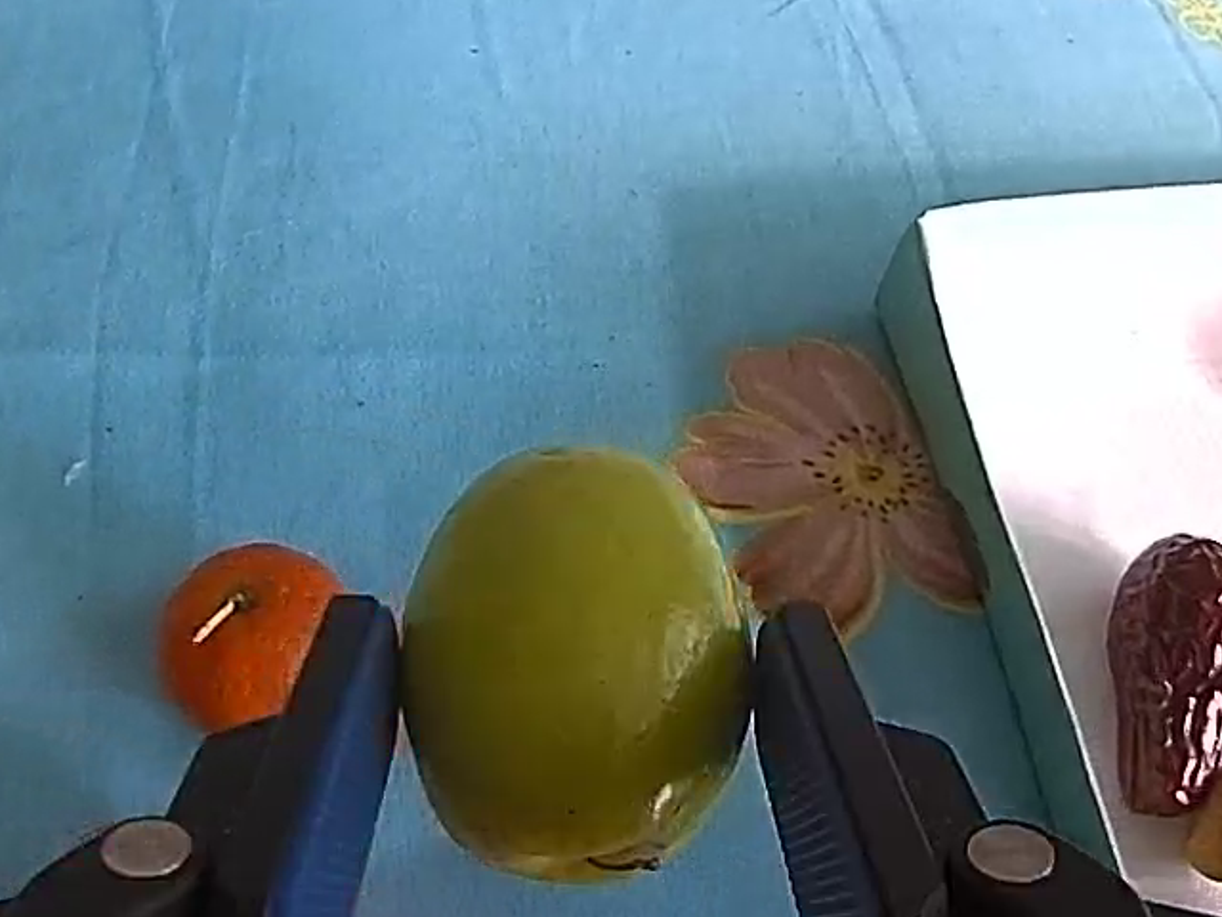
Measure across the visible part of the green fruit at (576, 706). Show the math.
Real size: about 4.7 cm
Opposite edges: (576, 447), (576, 885)
Size in the image = 885 - 447 = 438 px
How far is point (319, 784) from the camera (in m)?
0.083
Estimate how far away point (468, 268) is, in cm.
26.2
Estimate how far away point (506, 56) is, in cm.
30.1
